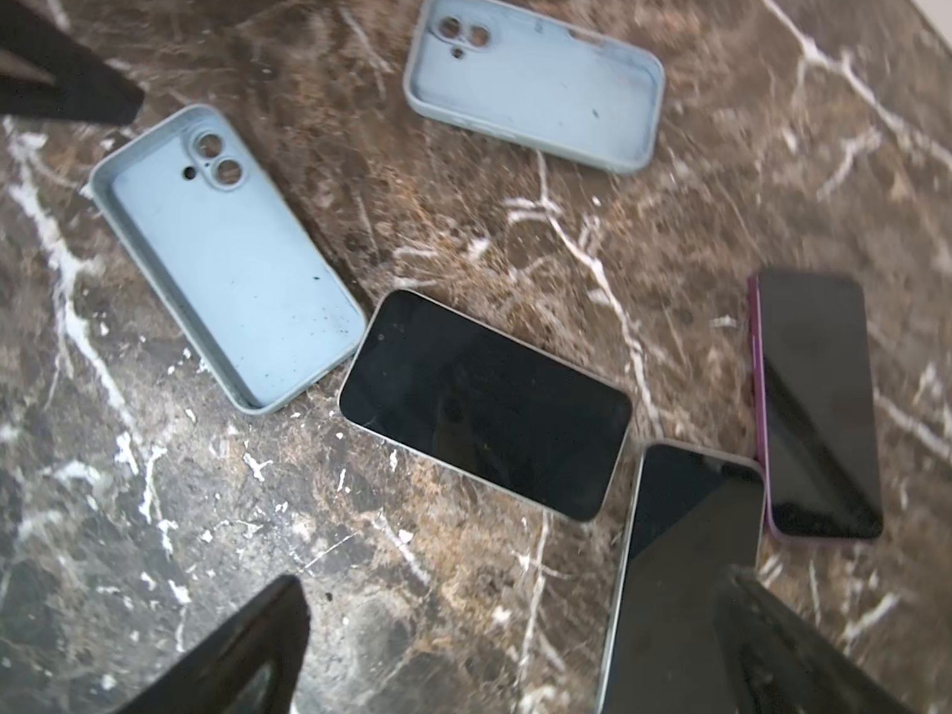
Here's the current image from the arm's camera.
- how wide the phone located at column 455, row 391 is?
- around 0.071 m
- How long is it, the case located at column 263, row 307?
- around 0.154 m
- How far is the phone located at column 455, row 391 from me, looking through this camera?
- around 0.219 m
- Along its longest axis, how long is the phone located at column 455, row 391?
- around 0.145 m
